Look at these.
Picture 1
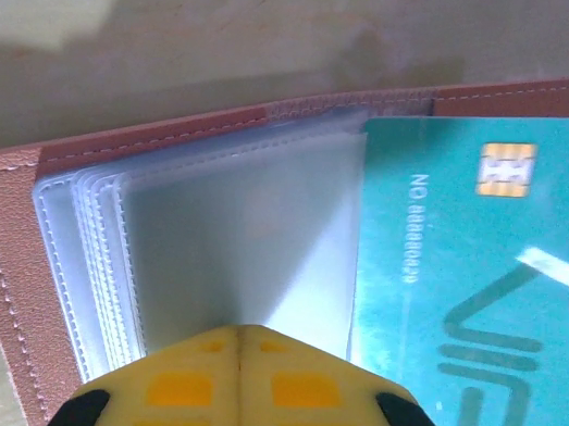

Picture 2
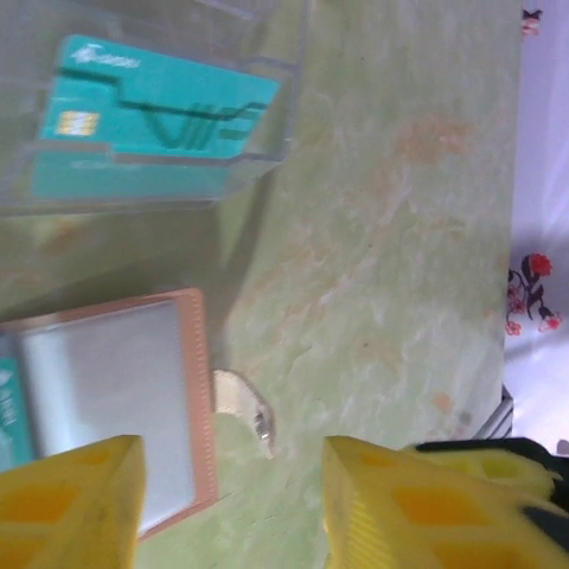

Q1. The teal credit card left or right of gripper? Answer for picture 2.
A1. left

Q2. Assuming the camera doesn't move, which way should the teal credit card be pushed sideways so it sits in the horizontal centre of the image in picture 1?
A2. left

